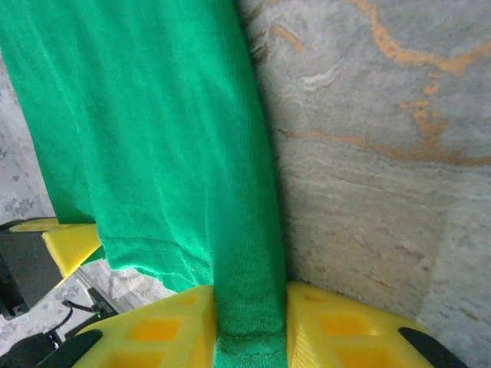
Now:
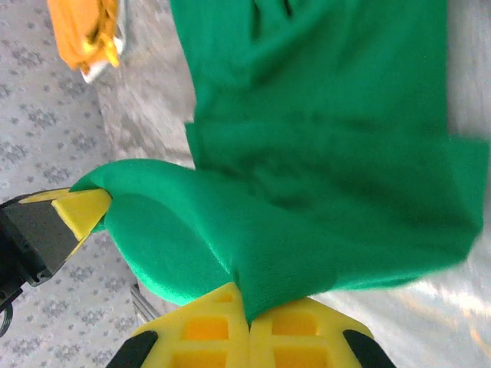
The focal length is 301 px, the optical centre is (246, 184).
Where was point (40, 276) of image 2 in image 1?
moved
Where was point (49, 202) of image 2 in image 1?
moved
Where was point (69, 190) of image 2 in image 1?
moved
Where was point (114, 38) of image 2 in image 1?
out of view
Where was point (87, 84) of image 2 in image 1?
out of view
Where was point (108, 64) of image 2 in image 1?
out of view
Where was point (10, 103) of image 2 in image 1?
out of view
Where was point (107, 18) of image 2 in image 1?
out of view
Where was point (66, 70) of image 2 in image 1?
out of view
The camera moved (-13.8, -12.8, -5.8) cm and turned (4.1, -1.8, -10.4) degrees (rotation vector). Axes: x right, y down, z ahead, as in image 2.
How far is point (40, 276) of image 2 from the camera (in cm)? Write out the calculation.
Same point in image 1: it moved, so can't triangulate
Depth by eye: about 22.6 cm
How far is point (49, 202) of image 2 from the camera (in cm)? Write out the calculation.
Same point in image 1: it moved, so can't triangulate
Depth by eye: about 21.4 cm
